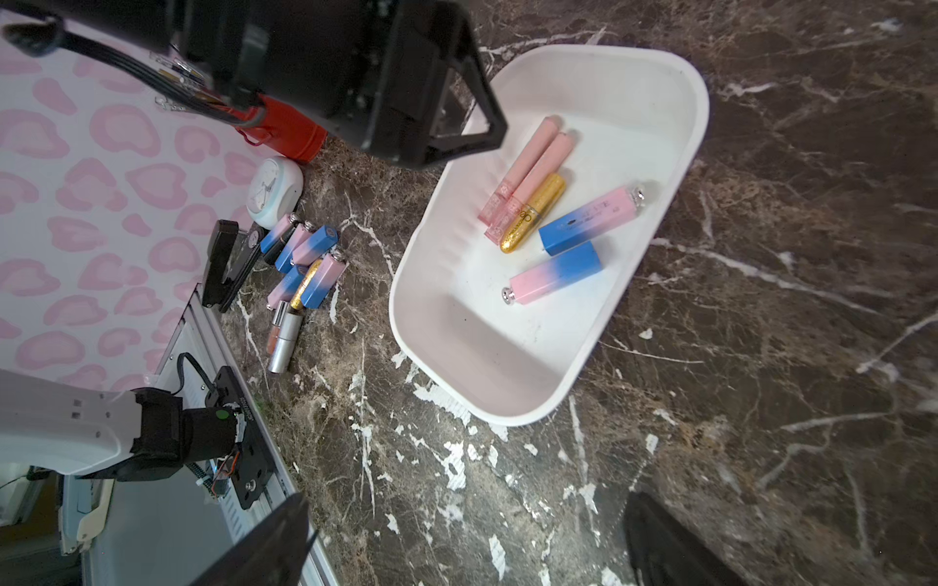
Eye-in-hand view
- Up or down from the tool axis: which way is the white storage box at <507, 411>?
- down
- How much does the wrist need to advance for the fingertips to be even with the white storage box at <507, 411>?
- 10.0cm
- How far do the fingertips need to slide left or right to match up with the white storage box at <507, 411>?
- right 2.7cm
